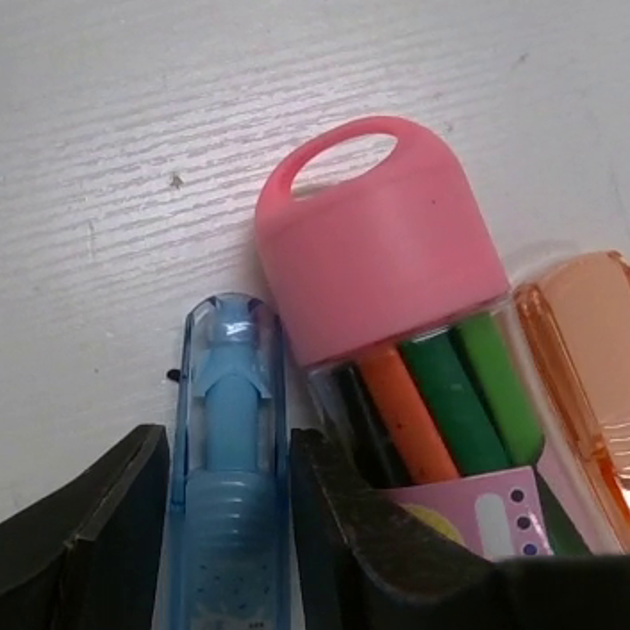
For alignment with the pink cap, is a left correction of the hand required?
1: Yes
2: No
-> 2
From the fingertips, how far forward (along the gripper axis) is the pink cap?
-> 0.3 inches
